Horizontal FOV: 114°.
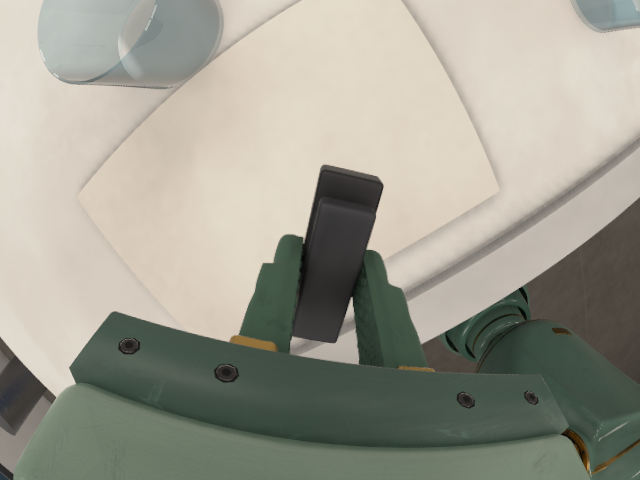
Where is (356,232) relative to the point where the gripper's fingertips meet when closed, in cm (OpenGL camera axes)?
(1.0, 1.3, 3.1)

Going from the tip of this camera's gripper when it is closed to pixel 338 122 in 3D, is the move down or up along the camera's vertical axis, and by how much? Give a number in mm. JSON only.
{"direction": "up", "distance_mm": 128}

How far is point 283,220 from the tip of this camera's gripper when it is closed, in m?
0.206

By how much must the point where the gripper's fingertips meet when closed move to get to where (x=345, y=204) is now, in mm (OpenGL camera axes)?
(6, 23, 32)

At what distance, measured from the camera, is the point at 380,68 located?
285mm

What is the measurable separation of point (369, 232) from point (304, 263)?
0.109 feet

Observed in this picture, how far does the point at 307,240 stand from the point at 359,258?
23 millimetres

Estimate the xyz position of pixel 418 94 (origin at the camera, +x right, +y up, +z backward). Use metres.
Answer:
(0.100, 0.148, -0.294)

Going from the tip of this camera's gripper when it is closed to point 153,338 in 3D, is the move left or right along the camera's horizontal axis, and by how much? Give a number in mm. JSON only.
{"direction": "left", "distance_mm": 38}

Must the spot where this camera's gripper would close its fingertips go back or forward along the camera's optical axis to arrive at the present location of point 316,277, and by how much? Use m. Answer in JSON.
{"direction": "back", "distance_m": 0.023}

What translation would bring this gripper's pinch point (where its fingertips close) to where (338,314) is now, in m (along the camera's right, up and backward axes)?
(0.004, -0.023, 0.015)

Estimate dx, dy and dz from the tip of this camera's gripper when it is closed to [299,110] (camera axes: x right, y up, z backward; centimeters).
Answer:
(-2.4, 13.9, -15.1)

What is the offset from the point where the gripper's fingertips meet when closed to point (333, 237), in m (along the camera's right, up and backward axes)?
(0.001, 0.011, 0.030)

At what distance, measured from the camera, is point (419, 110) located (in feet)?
0.987

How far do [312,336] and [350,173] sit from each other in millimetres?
74

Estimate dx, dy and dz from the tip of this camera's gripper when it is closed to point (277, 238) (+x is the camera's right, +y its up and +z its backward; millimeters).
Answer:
(-52, 11, -207)

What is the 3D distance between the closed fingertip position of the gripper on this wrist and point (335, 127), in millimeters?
200

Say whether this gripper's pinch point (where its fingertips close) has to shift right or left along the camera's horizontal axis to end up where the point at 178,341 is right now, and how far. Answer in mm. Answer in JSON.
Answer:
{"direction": "left", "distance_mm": 33}

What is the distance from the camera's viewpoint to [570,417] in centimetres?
34.2

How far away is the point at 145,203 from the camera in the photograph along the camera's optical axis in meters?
0.342
